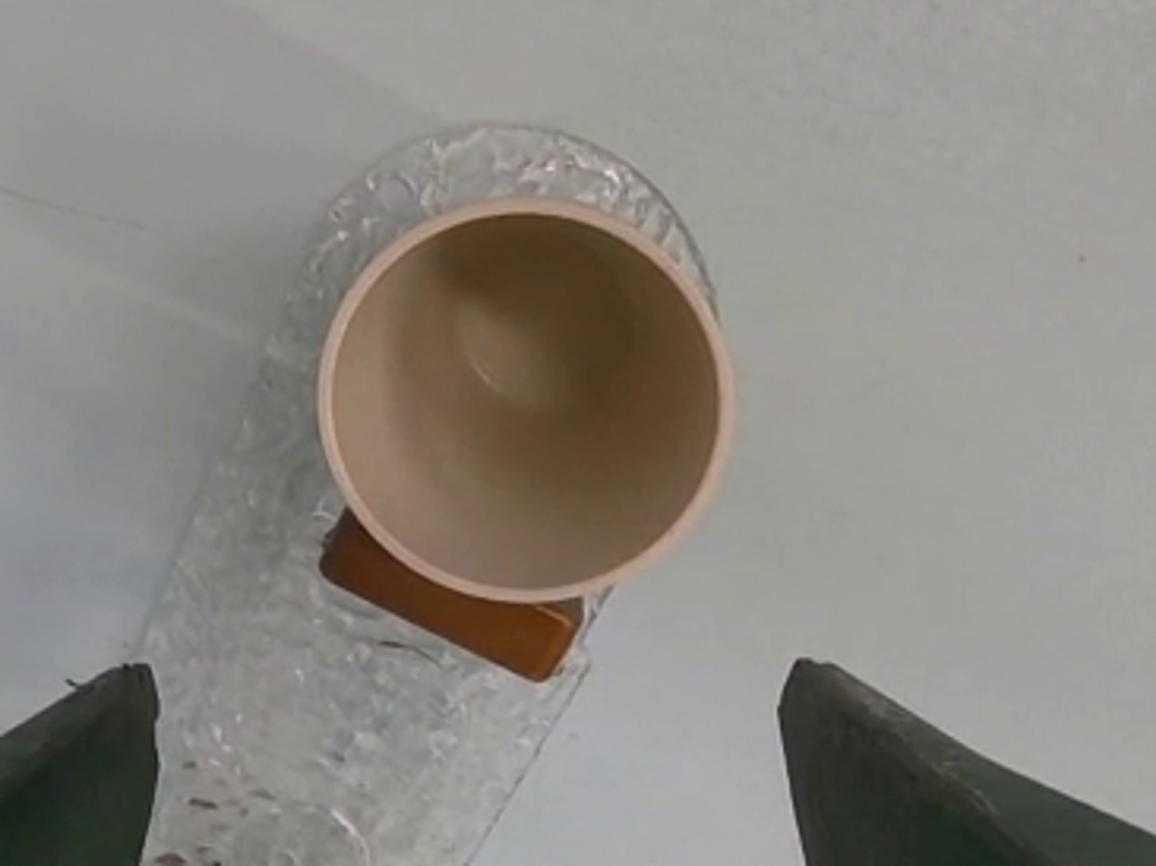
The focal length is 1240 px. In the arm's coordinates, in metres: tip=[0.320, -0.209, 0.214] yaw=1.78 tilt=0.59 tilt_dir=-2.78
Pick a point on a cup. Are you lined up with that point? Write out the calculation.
Cup: at (529, 399)
Going straight down, the gripper lands at: (550, 374)
Gap right in the image ~ -0.006 m
Gap up in the image ~ -0.007 m
Image right, in the arm's axes = (cos(yaw), sin(yaw)) = (cos(1.78), sin(1.78)) = (-0.208, 0.978)
Image up, in the arm's axes = (-sin(yaw), cos(yaw)) = (-0.978, -0.208)
Move = gap right * image right + gap up * image up = -0.006 * (-0.208, 0.978) + (-0.007) * (-0.978, -0.208) = (0.008, -0.004) m
New position = tip + move = (0.320, -0.209) + (0.008, -0.004) = (0.328, -0.213) m
Distance to move = sqrt(0.008**2 + (-0.004)**2) = 0.009 m
Lined up (within 0.02 m)? 0.009 < 0.02, so yes
